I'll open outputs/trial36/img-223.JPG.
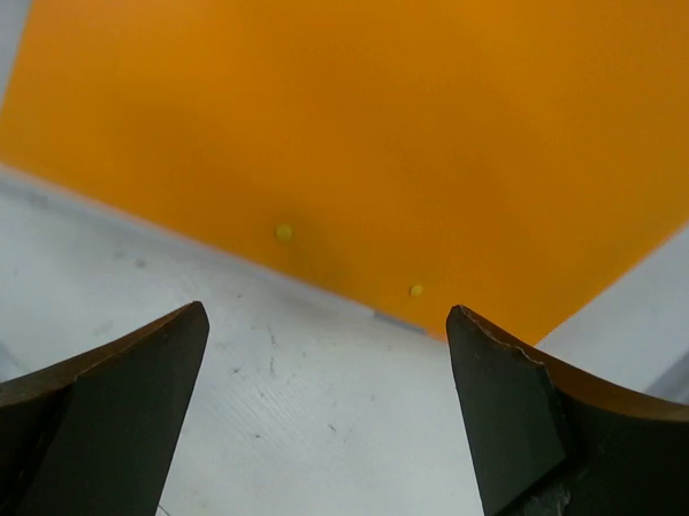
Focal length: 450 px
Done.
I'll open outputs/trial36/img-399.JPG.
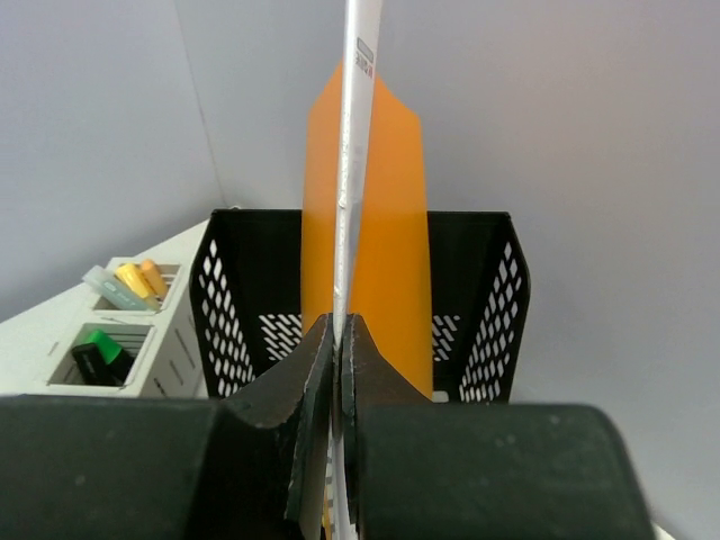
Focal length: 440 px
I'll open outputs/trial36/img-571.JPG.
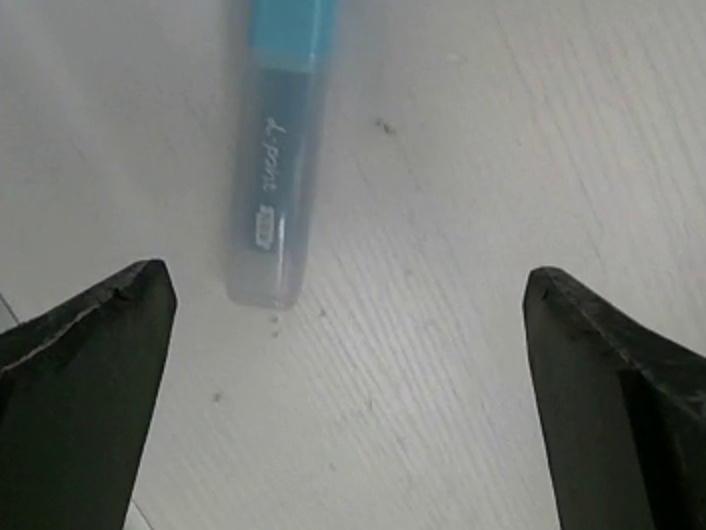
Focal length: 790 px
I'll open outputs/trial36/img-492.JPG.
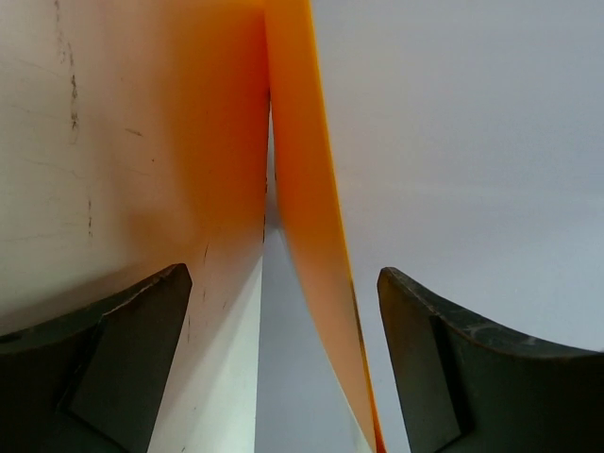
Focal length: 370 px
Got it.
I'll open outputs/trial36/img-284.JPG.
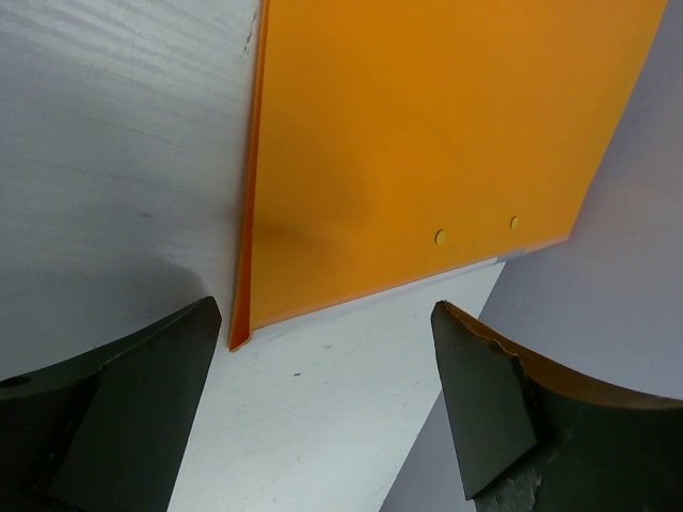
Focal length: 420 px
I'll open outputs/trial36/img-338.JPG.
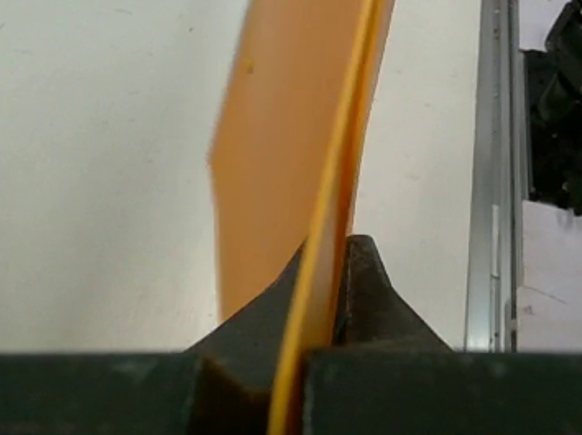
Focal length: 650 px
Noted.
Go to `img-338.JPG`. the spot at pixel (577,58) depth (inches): 21
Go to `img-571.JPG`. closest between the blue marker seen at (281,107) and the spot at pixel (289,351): blue marker seen at (281,107)
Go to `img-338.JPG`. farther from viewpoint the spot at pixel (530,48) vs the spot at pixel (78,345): spot at pixel (530,48)
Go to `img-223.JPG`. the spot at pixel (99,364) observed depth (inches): 4
